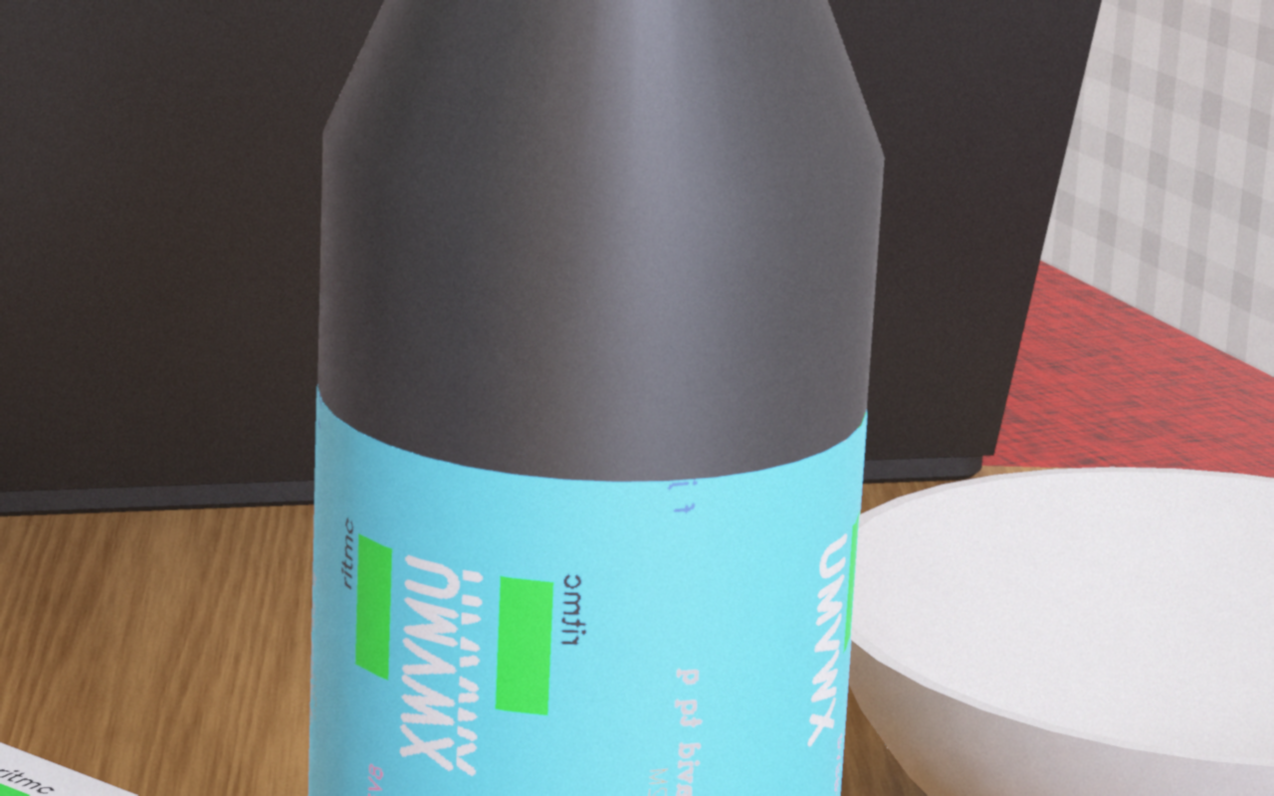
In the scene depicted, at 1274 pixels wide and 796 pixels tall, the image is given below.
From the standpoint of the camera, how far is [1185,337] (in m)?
1.077

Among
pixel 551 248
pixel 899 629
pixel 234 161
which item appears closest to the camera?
pixel 551 248

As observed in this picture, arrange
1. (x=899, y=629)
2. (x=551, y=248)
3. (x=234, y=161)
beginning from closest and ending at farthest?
(x=551, y=248) → (x=899, y=629) → (x=234, y=161)

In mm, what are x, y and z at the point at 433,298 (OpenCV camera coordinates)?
(-26, -13, 461)

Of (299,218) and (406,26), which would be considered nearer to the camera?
(406,26)

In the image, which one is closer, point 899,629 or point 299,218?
point 899,629

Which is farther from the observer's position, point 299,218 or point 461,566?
point 299,218

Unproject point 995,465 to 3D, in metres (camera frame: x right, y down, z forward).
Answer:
(0.095, 0.018, 0.954)

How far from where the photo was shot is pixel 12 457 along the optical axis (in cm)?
86.3

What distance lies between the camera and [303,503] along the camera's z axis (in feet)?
2.925

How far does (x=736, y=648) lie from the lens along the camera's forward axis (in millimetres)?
475

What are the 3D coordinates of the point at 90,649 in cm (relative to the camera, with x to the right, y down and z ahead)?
(-12.1, 5.6, 79.6)

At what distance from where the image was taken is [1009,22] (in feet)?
2.781

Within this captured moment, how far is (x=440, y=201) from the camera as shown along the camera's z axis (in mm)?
457

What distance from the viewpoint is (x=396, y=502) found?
1.550 feet

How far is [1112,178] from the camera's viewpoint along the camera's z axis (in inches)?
52.61

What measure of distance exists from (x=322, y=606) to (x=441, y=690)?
27 millimetres

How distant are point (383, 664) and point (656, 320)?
0.063 m

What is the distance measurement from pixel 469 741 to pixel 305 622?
346 millimetres

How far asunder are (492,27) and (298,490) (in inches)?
17.42

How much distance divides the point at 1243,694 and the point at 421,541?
0.339m

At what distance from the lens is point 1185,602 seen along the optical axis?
77.7cm

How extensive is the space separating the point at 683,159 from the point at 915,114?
0.412 meters
